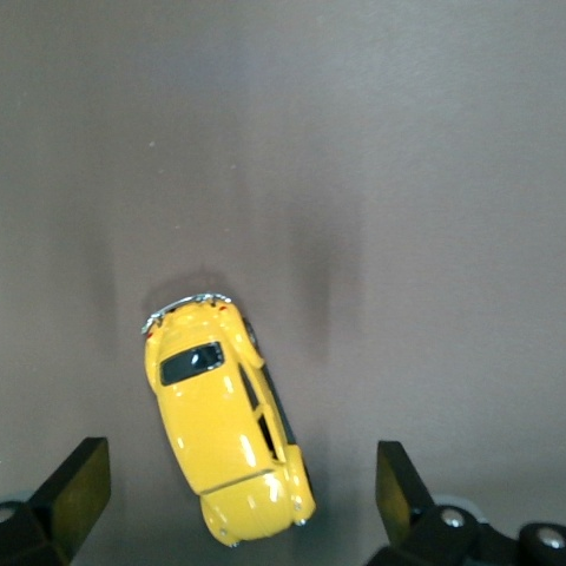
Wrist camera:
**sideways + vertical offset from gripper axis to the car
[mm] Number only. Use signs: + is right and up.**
(-7, +3)

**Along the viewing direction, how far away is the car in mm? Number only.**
173

